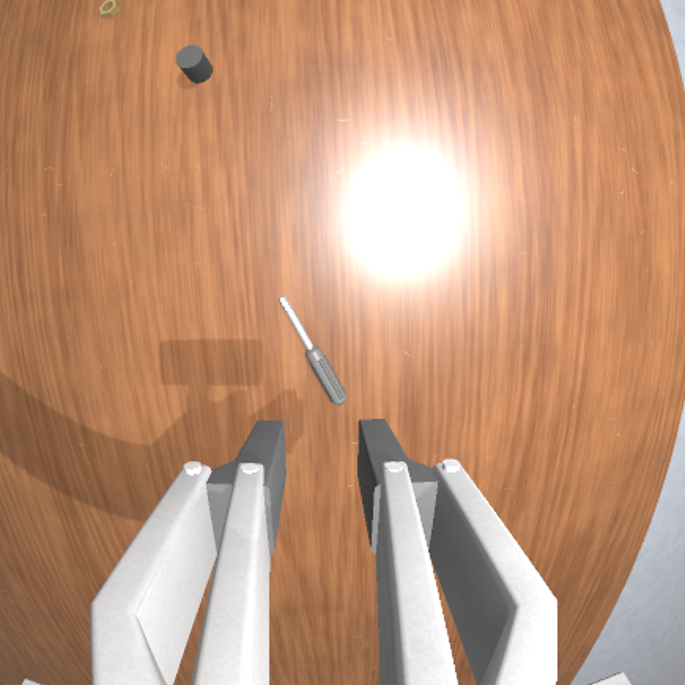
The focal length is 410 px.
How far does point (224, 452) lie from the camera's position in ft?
1.080

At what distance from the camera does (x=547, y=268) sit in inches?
12.13

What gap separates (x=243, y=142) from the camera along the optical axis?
28.0 cm

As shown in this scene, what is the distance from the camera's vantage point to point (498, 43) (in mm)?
267

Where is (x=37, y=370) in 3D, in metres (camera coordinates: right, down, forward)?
(-0.284, 0.023, 0.307)

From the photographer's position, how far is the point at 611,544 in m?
0.375

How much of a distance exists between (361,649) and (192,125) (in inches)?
22.13

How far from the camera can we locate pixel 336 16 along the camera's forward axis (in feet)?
0.852

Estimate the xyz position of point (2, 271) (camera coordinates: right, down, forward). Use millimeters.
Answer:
(-316, -72, 287)

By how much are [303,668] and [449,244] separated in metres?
0.505

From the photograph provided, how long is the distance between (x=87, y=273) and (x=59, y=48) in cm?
22.9

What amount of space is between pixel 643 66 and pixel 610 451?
1.297 ft

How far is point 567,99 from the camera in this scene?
27.8cm

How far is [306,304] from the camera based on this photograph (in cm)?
30.7
